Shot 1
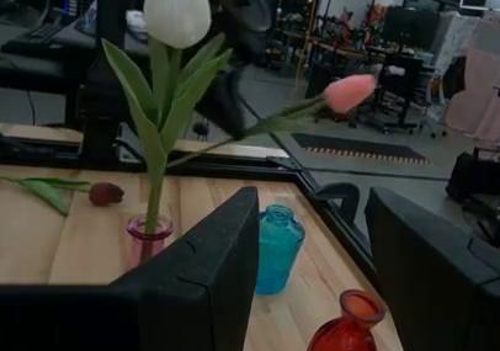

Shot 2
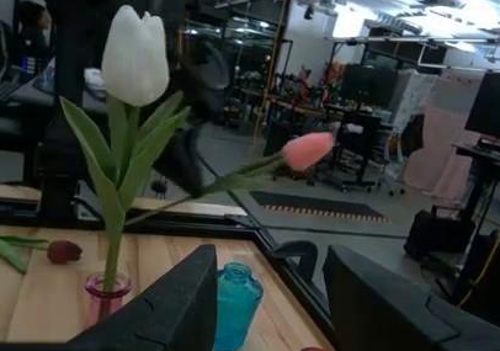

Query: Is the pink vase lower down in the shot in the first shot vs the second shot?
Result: no
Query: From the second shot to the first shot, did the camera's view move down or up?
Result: down
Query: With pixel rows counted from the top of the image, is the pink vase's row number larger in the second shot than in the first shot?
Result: yes
